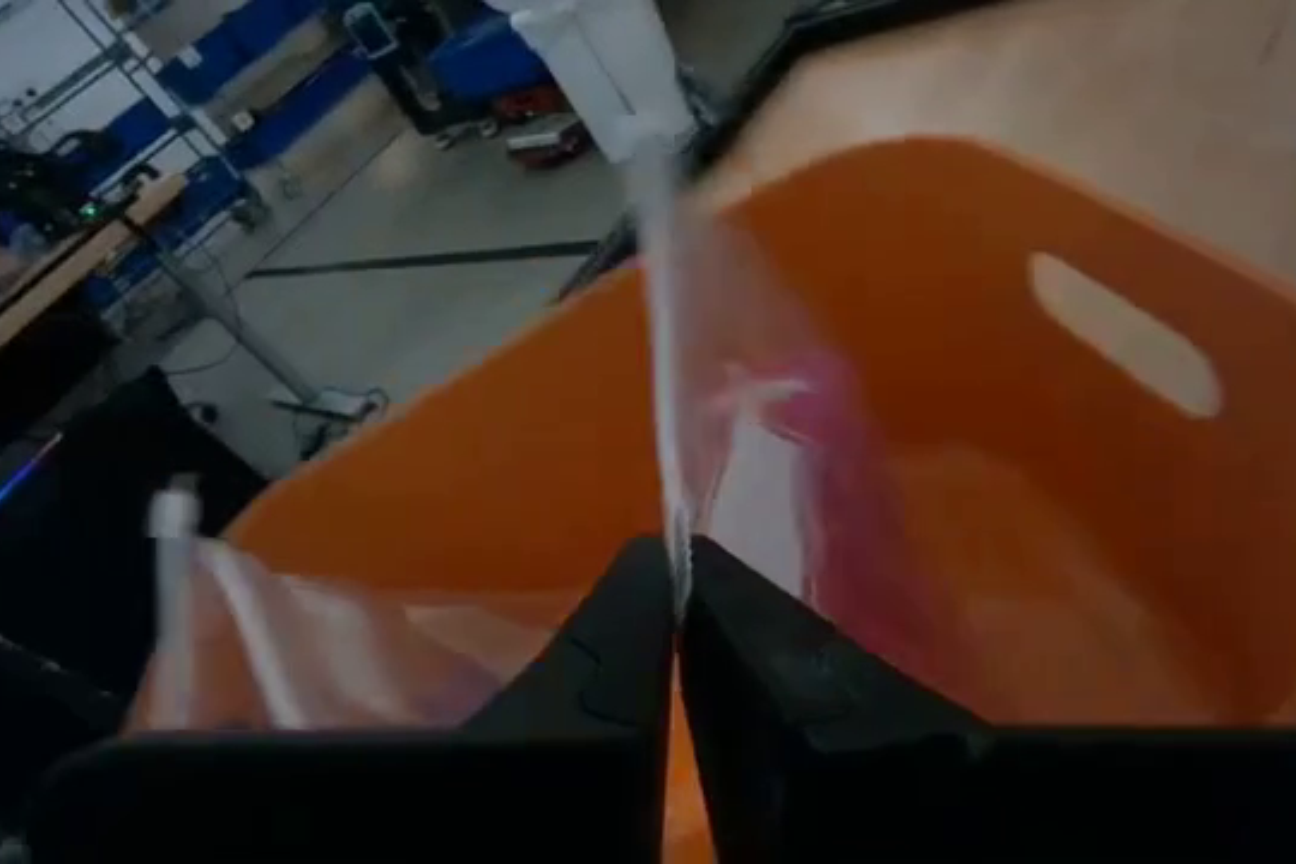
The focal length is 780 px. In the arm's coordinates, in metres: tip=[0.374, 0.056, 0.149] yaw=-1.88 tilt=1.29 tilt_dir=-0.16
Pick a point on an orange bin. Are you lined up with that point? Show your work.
Orange bin: at (1138, 541)
Where the gripper would land if lowered straight down: below the picture
Offset right in the picture ≈ 0.089 m
Offset up in the picture ≈ 0.070 m
Picture right, in the arm's axes = (cos(yaw), sin(yaw)) = (cos(-1.88), sin(-1.88)) = (-0.304, -0.953)
Picture up, in the arm's axes = (-sin(yaw), cos(yaw)) = (0.953, -0.304)
Move = offset right × picture right + offset up × picture up = 0.089 × (-0.304, -0.953) + 0.070 × (0.953, -0.304) = (0.040, -0.106) m
Goal = tip + move = (0.374, 0.056) + (0.040, -0.106) = (0.414, -0.050) m
Distance to move = √(0.040² + (-0.106)²) = 0.113 m
Lined up (within 0.02 m)? 0.113 ≥ 0.02, so no
